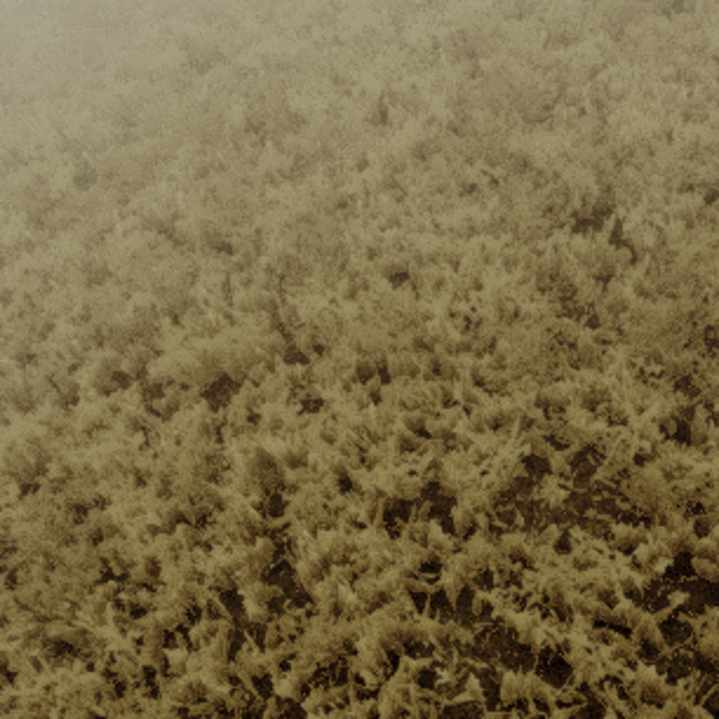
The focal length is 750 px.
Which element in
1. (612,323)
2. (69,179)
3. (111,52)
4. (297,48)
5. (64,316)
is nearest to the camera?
(612,323)

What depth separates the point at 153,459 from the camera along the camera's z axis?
6.15 metres

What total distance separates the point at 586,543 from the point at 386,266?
3004 mm

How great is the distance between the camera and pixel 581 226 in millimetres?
6958

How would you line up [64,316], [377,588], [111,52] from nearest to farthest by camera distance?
[377,588] → [64,316] → [111,52]

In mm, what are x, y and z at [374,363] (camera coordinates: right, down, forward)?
(92, -11, 6444)

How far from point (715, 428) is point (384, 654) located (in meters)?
2.63

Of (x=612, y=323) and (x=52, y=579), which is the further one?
(x=612, y=323)

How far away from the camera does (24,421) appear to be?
249 inches

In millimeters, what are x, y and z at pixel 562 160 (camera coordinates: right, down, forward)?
(1708, -1738, 6525)

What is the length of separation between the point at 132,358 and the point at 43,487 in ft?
4.63

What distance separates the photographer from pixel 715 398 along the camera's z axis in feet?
18.7

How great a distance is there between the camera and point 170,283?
22.8ft

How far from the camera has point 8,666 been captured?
5563 millimetres

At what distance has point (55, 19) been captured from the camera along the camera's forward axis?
11631 mm

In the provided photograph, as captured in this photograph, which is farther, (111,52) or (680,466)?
(111,52)

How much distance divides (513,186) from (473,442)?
232 cm

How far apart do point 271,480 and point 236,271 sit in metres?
2.37

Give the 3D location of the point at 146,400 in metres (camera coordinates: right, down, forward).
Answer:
(-1.97, 0.35, 6.83)

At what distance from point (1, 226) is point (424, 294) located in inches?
206

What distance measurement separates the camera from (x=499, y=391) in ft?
19.9

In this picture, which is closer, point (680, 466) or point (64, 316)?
point (680, 466)

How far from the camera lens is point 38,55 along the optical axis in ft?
35.9
